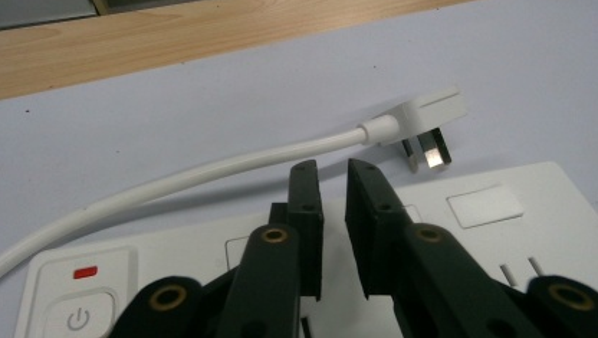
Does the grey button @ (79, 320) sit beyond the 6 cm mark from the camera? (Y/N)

Y.

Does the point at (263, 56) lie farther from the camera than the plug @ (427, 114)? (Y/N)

Y.

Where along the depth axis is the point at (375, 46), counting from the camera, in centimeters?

21.7 cm.

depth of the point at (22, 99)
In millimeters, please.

164 mm.

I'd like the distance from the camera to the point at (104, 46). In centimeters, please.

22.3 cm.

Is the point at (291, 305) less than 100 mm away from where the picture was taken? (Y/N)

Y.

